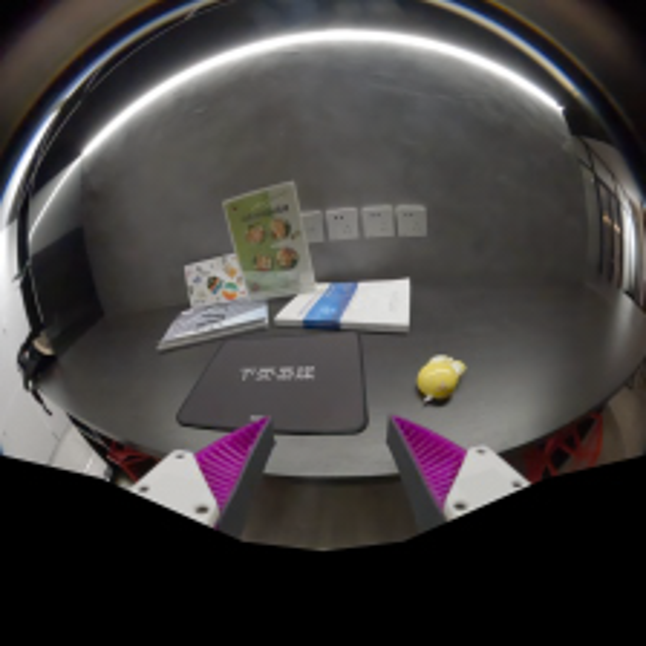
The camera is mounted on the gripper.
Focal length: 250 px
1. Which sits further from the lens, the spot at (312, 526) or the spot at (451, 165)? Answer in a sentence.
That's the spot at (312, 526).
2. At which pixel can you see the upright green card, and how far away, in mm?
(266, 232), 639 millimeters
3. Locate the dark grey mouse mat and estimate the distance from the camera (mm).
(281, 387), 384 millimeters
4. Find a small yellow mouse and give the pixel.
(439, 379)
5. distance from camera to the spot at (376, 517)? Tell me briefly.
Roughly 903 millimeters from the viewpoint.
